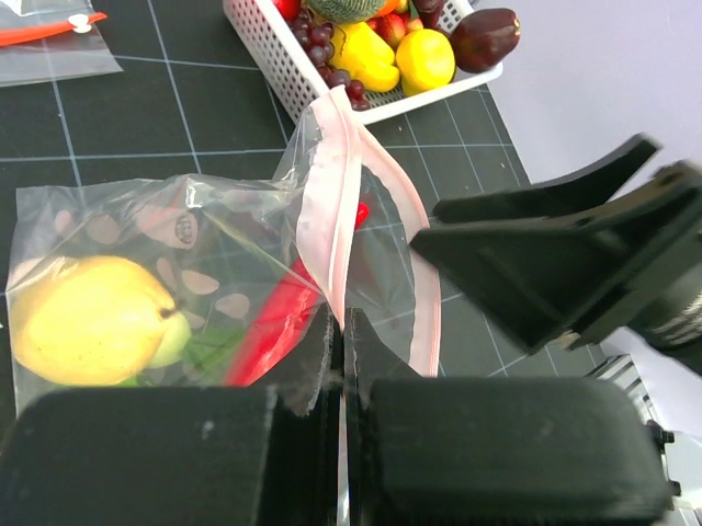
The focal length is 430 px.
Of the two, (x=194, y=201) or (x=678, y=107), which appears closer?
(x=194, y=201)

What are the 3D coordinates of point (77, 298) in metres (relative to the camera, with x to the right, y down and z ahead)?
(-0.179, 0.022, 0.277)

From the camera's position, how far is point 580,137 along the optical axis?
2.307 feet

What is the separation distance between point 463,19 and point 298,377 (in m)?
0.595

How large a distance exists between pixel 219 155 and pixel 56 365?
0.250 meters

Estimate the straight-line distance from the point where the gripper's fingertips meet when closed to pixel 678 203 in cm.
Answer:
13.2

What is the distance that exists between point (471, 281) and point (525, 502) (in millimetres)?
185

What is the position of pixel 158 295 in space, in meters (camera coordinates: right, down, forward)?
(-0.135, 0.021, 0.298)

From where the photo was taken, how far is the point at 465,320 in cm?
54.9

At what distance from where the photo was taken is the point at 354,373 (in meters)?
0.089

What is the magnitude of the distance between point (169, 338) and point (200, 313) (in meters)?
0.026

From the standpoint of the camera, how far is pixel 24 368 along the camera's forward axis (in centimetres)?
29.2

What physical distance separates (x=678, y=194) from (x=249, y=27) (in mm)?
451

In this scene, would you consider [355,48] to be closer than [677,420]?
Yes

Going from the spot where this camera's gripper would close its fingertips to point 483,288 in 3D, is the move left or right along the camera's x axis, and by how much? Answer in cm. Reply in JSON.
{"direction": "right", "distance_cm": 6.6}

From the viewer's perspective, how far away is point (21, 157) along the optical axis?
1.119ft

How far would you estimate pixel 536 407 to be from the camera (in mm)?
33

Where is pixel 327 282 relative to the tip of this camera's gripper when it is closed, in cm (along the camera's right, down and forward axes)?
(-0.4, -1.3, -2.3)

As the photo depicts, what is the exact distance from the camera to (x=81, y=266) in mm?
295

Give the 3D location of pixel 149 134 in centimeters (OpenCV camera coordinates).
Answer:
(-19.1, -12.4, 40.4)

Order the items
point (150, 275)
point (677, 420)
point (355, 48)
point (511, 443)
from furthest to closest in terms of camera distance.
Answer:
1. point (677, 420)
2. point (355, 48)
3. point (150, 275)
4. point (511, 443)

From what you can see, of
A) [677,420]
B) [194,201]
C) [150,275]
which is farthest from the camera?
[677,420]

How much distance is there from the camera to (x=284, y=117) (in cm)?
49.7

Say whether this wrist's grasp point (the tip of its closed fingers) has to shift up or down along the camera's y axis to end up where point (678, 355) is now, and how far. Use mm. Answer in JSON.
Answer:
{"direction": "down", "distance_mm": 24}

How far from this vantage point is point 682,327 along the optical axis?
0.626 ft

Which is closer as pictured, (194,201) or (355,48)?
(194,201)
